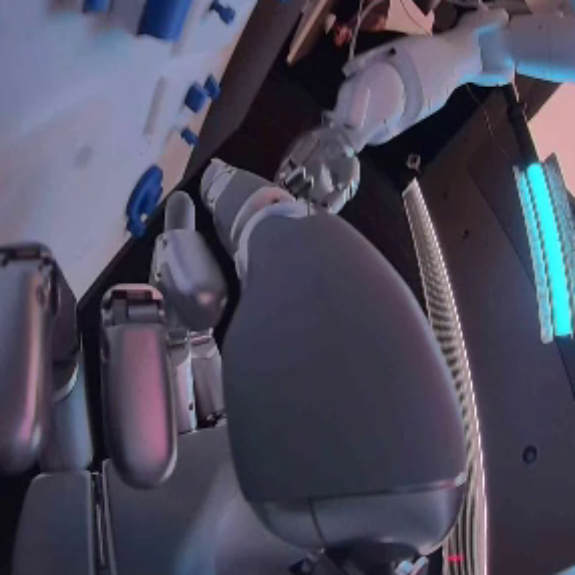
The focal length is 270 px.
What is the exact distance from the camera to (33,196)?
0.344 feet

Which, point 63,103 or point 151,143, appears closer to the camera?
point 63,103

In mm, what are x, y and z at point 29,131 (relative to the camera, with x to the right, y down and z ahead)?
(-119, -59, 80)

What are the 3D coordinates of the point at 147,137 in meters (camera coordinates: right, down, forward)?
(-0.129, -0.114, 0.217)

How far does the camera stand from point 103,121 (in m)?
0.138

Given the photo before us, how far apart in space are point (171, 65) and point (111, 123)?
0.222 ft

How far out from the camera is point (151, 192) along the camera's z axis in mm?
273

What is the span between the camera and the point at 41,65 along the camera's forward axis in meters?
0.067

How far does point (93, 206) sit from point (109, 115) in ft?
0.248

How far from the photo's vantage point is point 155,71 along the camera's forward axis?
16.1 centimetres

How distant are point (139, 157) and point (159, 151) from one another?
0.045m

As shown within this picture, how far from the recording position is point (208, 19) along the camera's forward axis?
0.172 m

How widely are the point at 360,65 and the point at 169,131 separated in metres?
0.267

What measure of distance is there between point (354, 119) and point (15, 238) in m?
0.342

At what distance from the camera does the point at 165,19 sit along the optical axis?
3.80 inches

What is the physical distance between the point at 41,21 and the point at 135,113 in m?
0.123

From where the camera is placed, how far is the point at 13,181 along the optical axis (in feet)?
0.276

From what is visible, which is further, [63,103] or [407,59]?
[407,59]

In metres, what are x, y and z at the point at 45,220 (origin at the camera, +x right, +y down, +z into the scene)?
(-0.157, -0.034, 0.128)

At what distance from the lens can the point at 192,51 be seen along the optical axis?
0.188 m
